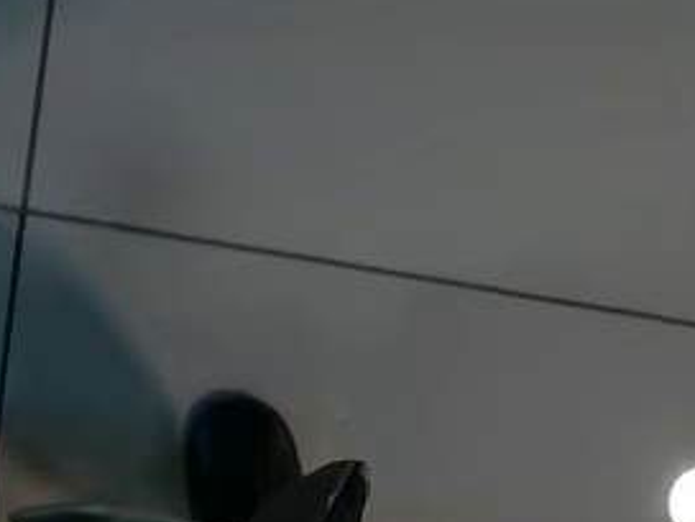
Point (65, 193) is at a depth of 66 cm.
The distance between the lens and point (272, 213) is 65 cm.
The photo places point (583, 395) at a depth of 67 cm.
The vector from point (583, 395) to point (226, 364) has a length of 23 cm.
